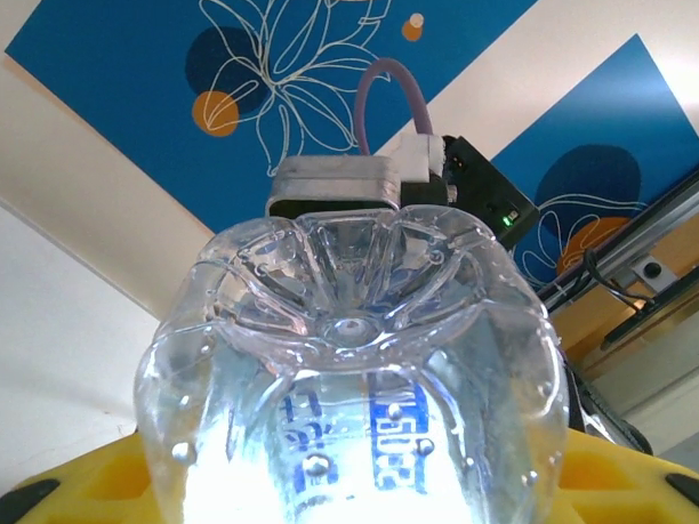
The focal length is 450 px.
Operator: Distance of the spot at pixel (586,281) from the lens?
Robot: 27.4 inches.
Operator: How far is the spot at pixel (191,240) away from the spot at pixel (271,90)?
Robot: 9.7 inches.
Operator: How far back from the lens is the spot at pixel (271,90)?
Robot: 23.4 inches.
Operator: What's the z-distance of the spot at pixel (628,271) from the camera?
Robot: 27.3 inches.
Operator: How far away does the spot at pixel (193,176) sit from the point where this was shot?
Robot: 24.9 inches.
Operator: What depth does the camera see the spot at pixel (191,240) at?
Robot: 26.4 inches.
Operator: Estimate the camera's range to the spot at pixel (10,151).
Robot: 23.9 inches.
